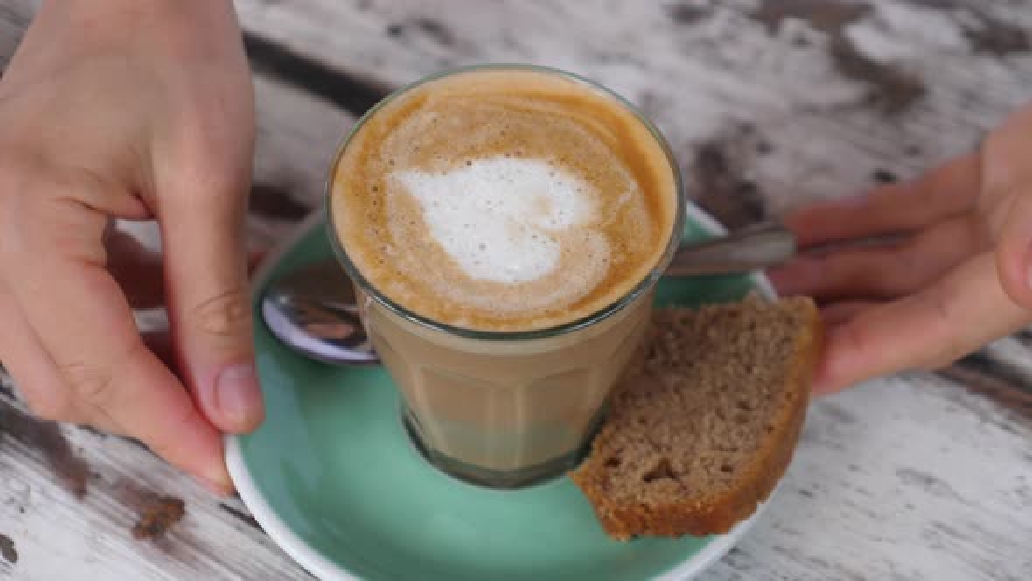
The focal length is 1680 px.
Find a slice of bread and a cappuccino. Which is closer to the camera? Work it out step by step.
Slice of bread: pixel (704, 419), depth: about 42.8 cm
Cappuccino: pixel (502, 259), depth: about 38.6 cm
Comparison: 38.6 < 42.8
Closer: cappuccino
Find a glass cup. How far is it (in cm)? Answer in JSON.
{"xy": [506, 373], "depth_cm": 39.3}
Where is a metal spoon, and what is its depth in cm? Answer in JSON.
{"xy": [341, 329], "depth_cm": 44.7}
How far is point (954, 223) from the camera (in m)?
0.49
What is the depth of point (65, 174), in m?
0.39
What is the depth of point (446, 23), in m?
0.55
